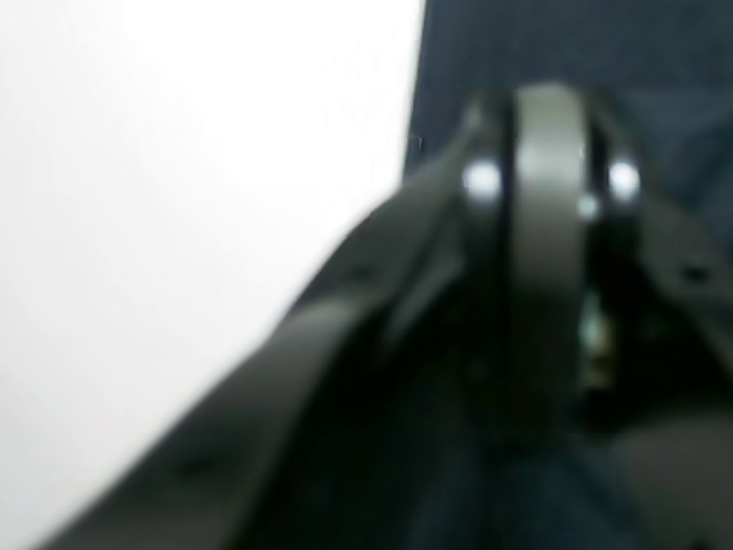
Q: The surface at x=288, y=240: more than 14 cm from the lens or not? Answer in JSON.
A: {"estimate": true}
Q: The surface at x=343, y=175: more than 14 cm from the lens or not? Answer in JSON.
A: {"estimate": true}
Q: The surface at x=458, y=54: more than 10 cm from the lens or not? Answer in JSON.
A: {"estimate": true}
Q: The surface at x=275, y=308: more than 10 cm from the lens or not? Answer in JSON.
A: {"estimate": true}
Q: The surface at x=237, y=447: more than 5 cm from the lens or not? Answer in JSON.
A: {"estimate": true}
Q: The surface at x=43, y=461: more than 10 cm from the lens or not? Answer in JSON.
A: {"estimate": true}
